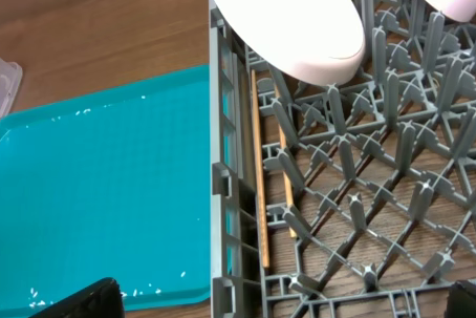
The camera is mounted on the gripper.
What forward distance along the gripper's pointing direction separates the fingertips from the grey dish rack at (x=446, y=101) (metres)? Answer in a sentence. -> The along-axis distance from the fingertips to the grey dish rack at (x=446, y=101) works out to 0.260 metres.
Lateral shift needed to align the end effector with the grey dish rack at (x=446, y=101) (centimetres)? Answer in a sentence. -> The left/right displacement of the grey dish rack at (x=446, y=101) relative to the tool tip is 15.8 centimetres right.
